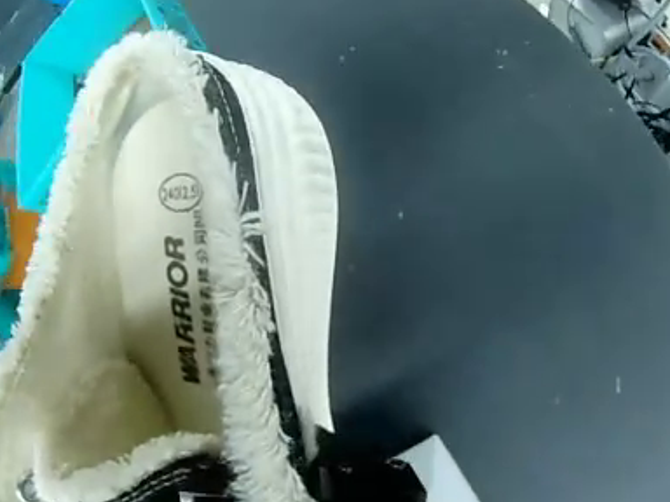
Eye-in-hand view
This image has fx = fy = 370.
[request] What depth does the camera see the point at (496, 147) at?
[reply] ~13.8 in
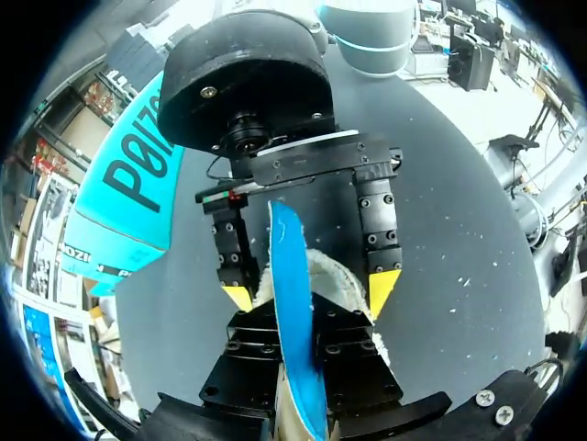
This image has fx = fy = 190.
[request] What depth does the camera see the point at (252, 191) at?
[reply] ~4.8 in
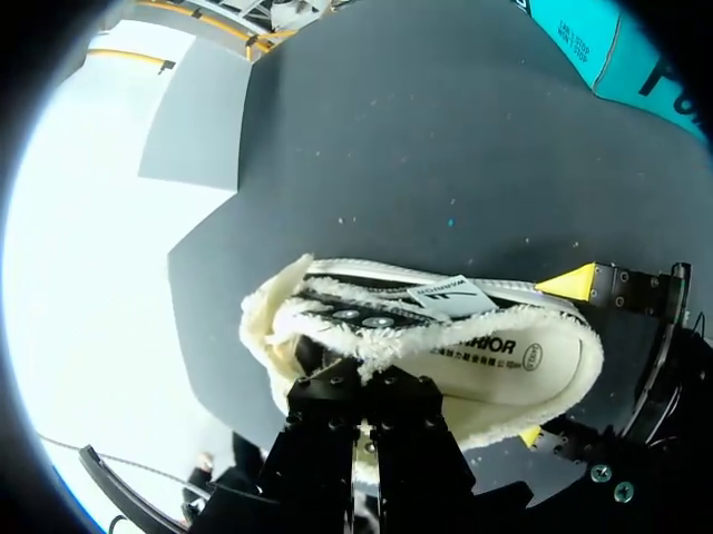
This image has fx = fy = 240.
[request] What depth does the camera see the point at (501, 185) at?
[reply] ~5.2 in
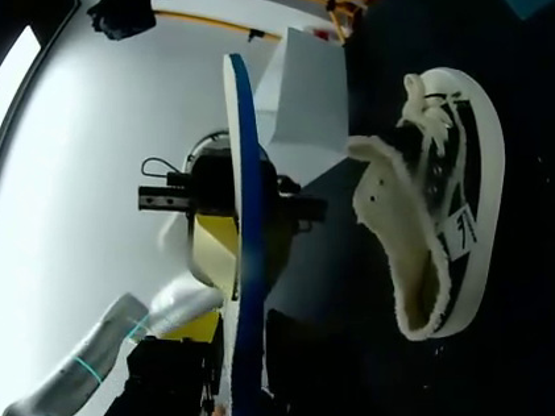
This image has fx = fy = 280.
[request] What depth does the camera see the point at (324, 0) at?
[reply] ~66.7 in
